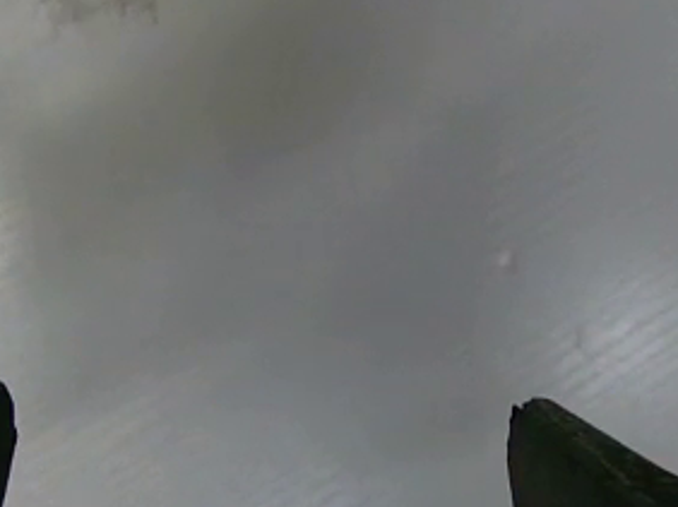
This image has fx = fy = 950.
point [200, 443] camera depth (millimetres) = 245
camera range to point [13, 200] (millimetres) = 226
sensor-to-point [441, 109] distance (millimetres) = 244
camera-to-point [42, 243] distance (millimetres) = 229
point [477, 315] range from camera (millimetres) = 255
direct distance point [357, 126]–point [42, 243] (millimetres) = 83
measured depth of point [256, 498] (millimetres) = 251
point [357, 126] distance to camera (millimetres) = 240
